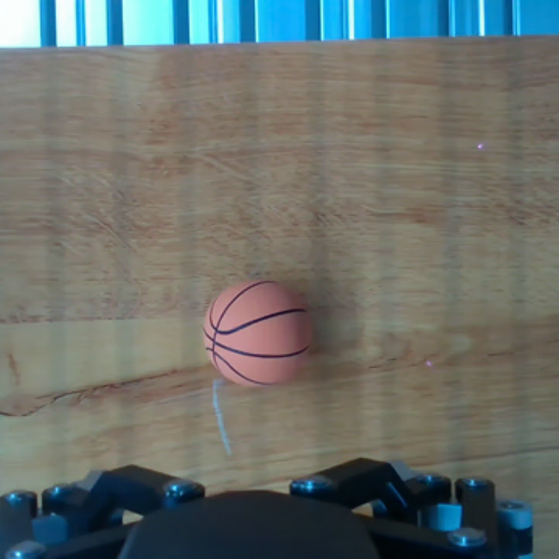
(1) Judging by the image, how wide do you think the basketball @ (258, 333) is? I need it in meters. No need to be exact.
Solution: 0.06 meters
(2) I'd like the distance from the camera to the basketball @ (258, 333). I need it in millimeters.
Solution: 366 millimeters
